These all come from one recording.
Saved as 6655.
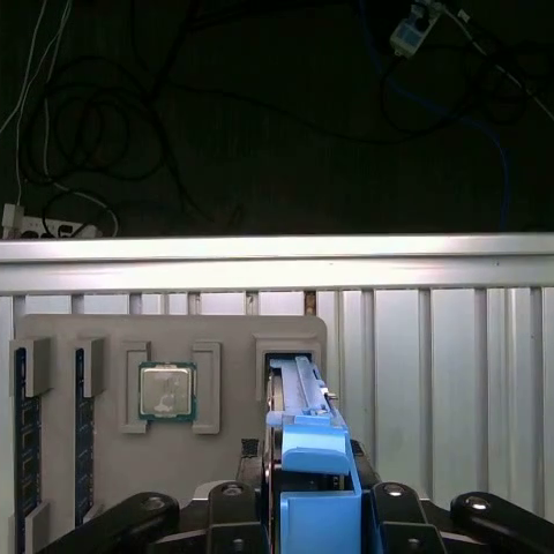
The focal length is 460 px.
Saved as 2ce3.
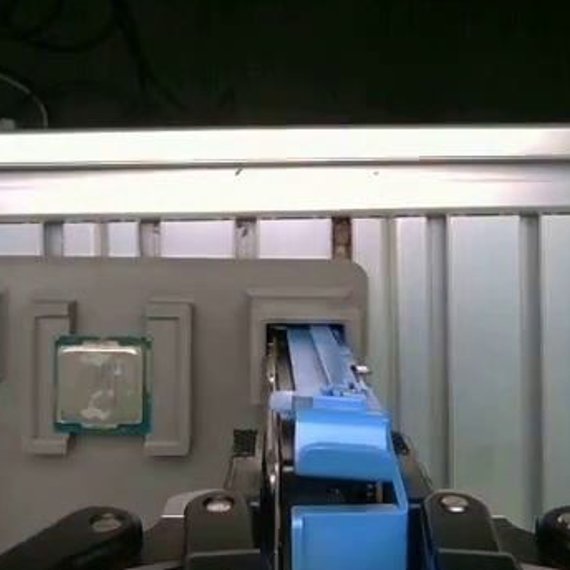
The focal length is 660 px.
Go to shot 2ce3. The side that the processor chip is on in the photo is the left.
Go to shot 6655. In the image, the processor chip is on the left.
